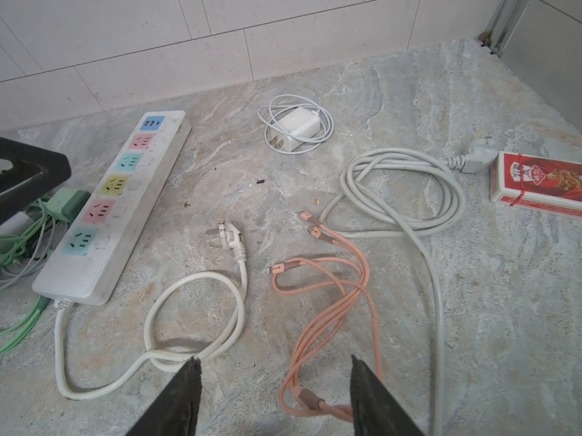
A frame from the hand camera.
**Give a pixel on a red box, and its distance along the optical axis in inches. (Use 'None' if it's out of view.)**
column 550, row 181, 11.0 inches

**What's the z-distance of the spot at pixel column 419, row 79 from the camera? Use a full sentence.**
The depth of the spot at pixel column 419, row 79 is 17.3 inches.

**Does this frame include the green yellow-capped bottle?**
No.

